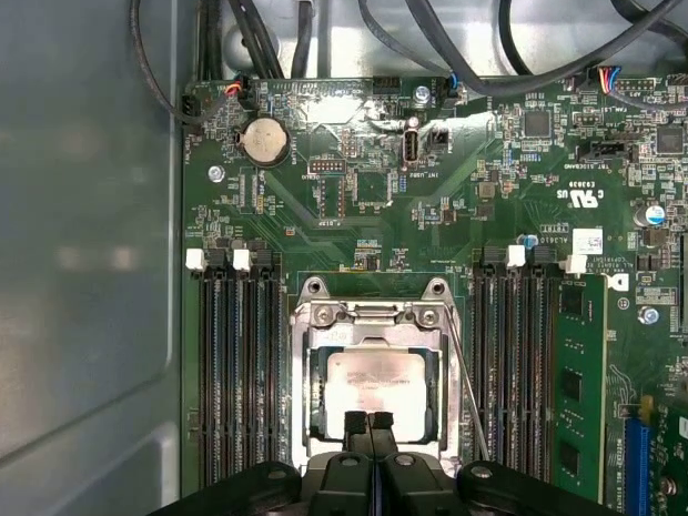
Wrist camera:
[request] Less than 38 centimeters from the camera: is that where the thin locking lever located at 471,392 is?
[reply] yes
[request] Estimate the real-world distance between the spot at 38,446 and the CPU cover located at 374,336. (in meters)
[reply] It comes to 0.123 meters.
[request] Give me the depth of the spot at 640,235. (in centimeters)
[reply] I'd say 19.4 centimeters.
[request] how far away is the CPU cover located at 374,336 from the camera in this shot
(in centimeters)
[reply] I'd estimate 19.2 centimeters.
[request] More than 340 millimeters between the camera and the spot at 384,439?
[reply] no
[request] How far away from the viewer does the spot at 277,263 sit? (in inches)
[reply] 8.0 inches or so.
